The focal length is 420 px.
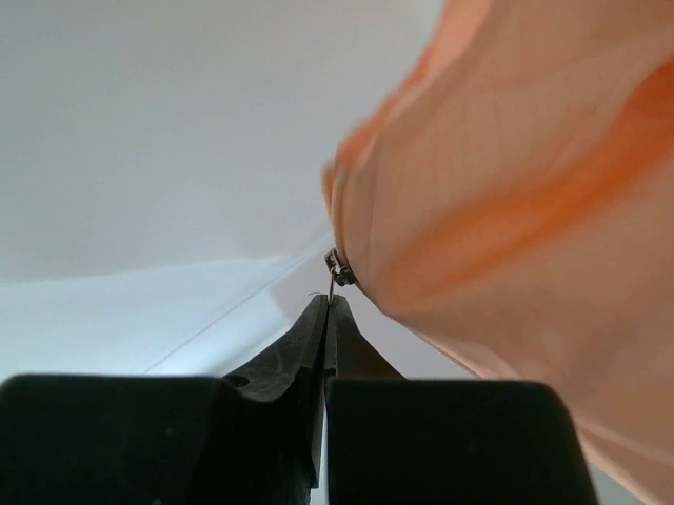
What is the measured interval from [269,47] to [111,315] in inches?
17.31

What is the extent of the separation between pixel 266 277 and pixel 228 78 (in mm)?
443

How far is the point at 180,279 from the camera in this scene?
1.924 ft

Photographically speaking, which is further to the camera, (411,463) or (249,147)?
(249,147)

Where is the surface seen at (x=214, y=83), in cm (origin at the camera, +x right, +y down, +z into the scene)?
(-10.8, -13.5, 33.5)

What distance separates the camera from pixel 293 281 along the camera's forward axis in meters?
0.829

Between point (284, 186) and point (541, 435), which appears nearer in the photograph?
point (541, 435)

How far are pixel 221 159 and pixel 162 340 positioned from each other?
46.3 cm

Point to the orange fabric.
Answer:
[527, 189]

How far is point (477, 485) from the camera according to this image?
0.029m

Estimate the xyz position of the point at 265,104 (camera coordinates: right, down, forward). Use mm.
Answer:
(-74, -134, 382)

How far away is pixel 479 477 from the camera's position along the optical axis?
0.029 meters

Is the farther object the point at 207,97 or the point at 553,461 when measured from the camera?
the point at 207,97

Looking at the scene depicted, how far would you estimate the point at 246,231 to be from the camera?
56.0 centimetres

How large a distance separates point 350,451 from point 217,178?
43.8 cm

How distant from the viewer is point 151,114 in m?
0.330

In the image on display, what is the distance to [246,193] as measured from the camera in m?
0.483

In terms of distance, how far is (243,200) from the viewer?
0.493 meters
